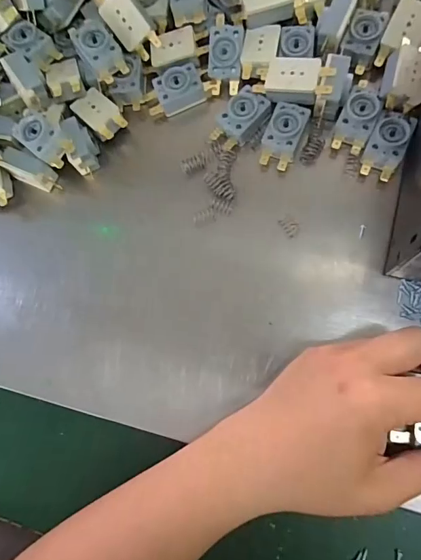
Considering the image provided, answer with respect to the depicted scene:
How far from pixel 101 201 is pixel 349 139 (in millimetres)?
205

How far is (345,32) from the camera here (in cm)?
31.1

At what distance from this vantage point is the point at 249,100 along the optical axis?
12.30 inches

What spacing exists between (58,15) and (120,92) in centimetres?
7.8

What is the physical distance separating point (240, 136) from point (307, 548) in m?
0.303

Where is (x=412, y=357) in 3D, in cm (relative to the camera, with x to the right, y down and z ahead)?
(11.1, 4.3, 22.5)

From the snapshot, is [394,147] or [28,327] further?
[28,327]

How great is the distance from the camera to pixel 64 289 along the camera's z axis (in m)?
0.327

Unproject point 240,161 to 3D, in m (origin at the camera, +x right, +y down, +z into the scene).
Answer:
(0.024, -0.095, 0.329)

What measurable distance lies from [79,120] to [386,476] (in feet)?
1.068

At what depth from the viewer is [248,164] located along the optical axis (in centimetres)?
32.9

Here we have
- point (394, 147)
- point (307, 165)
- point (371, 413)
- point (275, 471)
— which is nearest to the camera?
point (371, 413)

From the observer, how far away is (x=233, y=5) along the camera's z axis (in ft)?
1.110

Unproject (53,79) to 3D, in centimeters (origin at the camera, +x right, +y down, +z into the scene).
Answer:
(-12.6, -16.1, 33.0)

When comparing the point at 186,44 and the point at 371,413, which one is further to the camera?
the point at 186,44

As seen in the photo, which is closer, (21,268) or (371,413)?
(371,413)

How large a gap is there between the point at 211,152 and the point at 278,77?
0.237 feet

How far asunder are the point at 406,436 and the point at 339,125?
8.60 inches

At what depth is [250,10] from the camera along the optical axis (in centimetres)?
31.6

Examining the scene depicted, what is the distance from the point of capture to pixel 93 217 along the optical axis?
1.135ft

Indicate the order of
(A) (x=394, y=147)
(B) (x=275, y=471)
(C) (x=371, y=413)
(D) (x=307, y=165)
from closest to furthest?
(C) (x=371, y=413), (B) (x=275, y=471), (A) (x=394, y=147), (D) (x=307, y=165)

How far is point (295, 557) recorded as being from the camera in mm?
287

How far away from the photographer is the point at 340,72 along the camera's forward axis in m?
0.301
